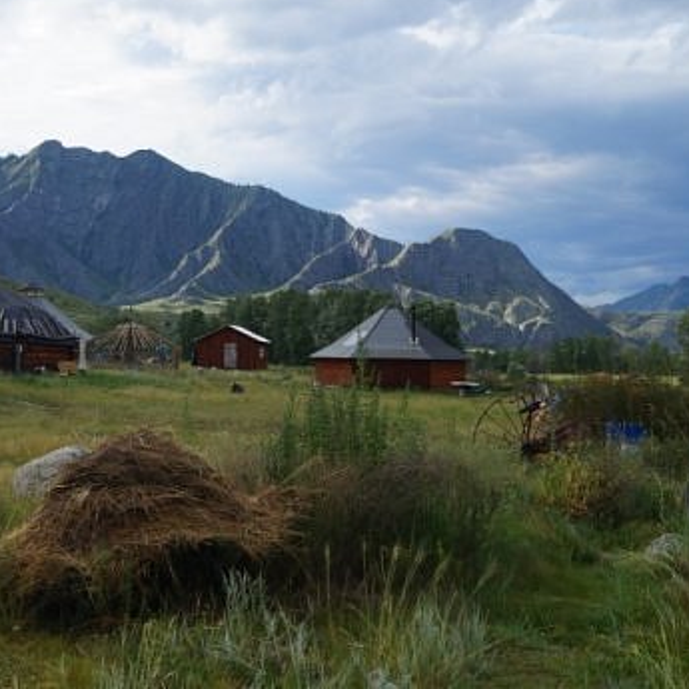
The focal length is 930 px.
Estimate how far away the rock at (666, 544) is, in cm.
864.8
